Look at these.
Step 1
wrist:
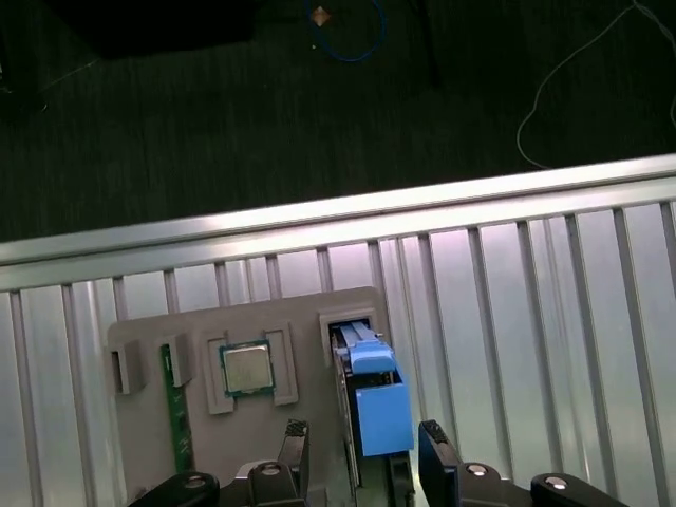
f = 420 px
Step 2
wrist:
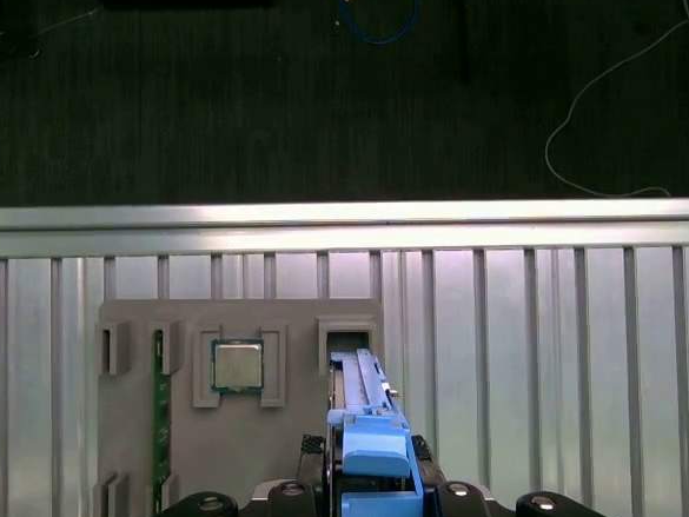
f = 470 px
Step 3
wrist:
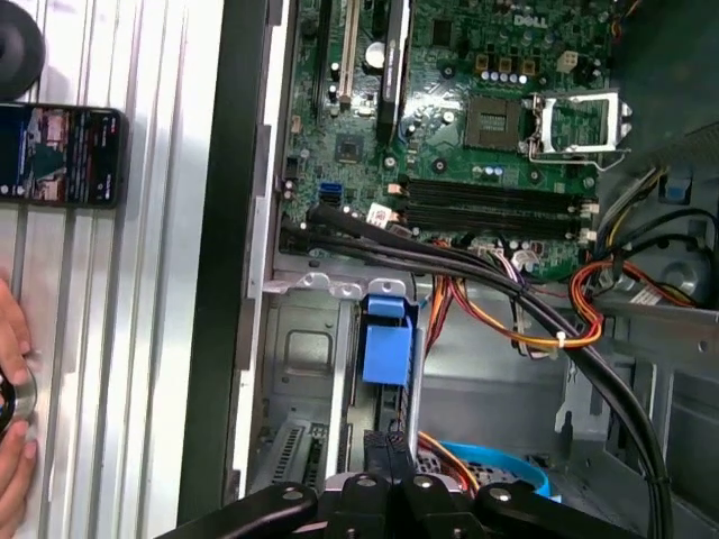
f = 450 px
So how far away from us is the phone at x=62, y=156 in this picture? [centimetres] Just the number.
34.7
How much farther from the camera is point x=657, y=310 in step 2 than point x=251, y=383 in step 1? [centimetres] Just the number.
6.6
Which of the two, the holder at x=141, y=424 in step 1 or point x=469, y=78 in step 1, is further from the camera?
point x=469, y=78 in step 1
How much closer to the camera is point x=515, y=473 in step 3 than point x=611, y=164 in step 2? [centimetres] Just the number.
98.6
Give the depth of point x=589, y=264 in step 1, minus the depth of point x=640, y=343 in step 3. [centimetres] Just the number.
4.8
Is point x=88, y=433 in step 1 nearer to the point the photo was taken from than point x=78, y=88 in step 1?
Yes
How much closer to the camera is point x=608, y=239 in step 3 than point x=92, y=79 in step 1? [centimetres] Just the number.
79.6
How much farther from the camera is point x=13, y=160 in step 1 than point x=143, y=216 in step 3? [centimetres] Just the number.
76.4
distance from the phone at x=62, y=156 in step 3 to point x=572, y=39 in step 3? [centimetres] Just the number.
41.3
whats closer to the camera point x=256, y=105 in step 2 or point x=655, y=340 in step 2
point x=655, y=340 in step 2
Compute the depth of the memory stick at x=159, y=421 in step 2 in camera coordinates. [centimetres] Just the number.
31.7
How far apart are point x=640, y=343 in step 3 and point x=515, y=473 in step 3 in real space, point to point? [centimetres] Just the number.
12.4
